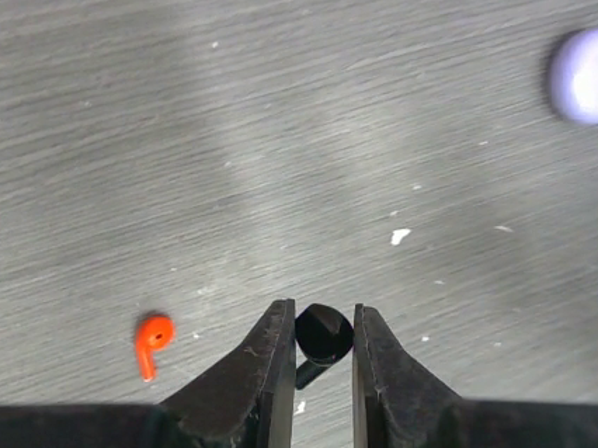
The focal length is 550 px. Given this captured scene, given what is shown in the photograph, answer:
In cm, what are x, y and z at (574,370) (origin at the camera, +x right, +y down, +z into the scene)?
(17.6, 9.3, 33.8)

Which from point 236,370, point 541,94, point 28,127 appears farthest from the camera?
point 541,94

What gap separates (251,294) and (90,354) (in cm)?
8.1

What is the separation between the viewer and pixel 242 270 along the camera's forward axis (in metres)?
0.272

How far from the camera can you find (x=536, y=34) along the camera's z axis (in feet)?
0.951

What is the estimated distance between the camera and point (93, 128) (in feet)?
0.803

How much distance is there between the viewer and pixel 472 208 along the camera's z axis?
29.8 cm

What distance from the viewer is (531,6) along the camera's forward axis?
11.27 inches

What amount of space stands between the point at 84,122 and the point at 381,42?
0.142m

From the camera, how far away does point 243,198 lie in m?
0.266

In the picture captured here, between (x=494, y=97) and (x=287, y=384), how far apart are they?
0.236m

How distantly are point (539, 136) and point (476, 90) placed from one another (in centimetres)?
4.8

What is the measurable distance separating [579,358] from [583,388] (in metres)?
0.023

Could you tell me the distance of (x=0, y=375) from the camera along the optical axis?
252mm

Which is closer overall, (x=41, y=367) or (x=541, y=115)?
(x=41, y=367)

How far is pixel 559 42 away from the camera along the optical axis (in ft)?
0.965

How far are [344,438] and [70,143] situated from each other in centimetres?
20.7

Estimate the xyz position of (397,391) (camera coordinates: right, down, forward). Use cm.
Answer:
(1.6, 2.6, 8.5)

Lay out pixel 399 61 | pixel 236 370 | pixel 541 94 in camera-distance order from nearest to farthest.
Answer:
pixel 236 370
pixel 399 61
pixel 541 94

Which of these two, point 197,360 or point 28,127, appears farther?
point 197,360

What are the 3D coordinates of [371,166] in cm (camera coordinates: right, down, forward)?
(3.7, -2.9, 27.9)

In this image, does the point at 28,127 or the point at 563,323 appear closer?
the point at 28,127

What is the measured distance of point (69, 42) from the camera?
0.237 m
